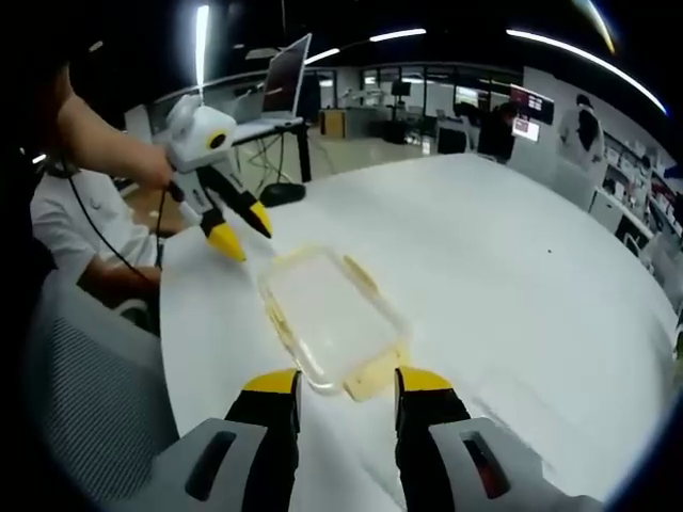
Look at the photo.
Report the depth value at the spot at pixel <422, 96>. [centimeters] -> Close to 366.2cm.
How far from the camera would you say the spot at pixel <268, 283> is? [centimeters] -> It's 26.8cm away.
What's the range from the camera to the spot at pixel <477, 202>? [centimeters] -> The camera is 44.0cm from the spot at pixel <477, 202>.
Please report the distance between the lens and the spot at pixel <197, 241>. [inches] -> 13.7in from the camera.
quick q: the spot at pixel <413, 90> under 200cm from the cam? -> no
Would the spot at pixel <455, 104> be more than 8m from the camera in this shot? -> no
